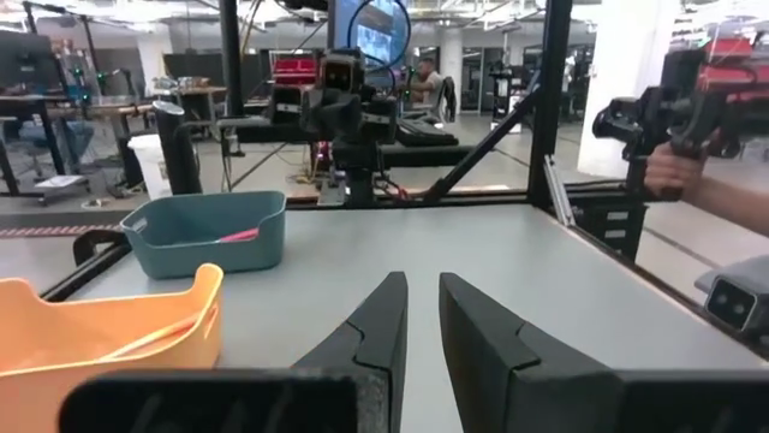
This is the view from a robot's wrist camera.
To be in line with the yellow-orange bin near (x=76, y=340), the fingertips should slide 30.1 cm to the left.
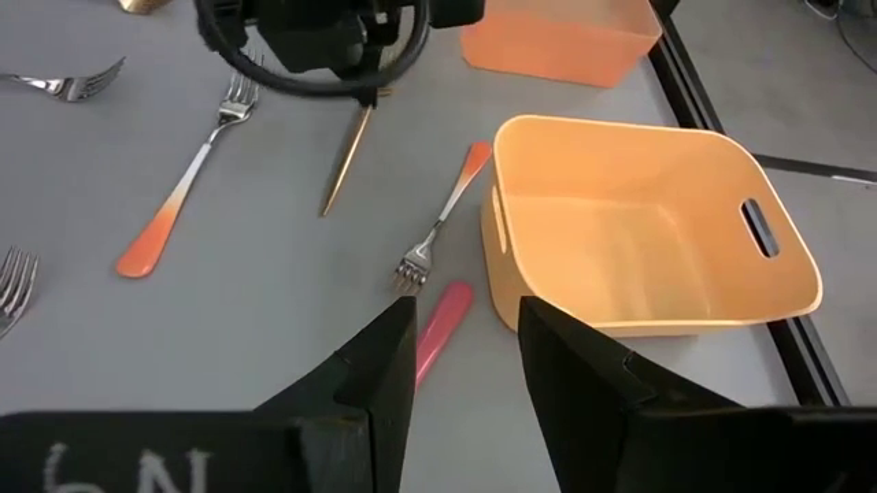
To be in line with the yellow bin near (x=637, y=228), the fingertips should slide 15.5 cm to the right.
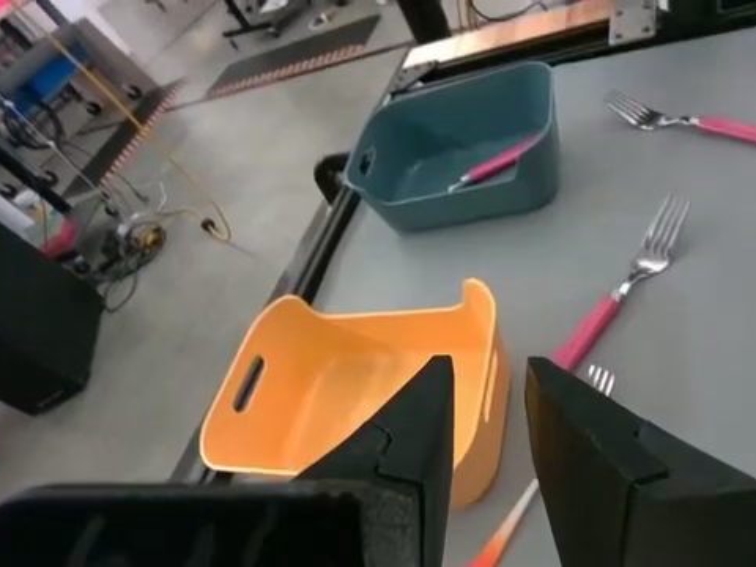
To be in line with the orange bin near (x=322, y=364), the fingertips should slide 11.8 cm to the left.
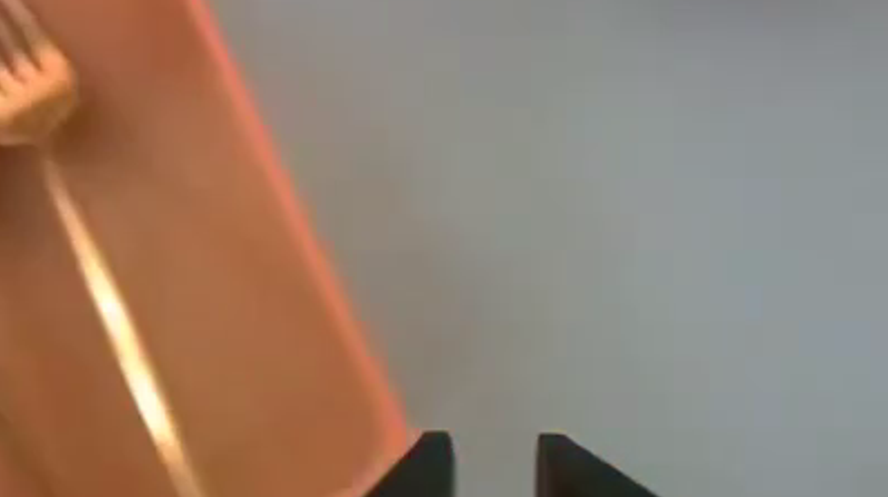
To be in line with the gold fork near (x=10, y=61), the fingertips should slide 10.7 cm to the left.
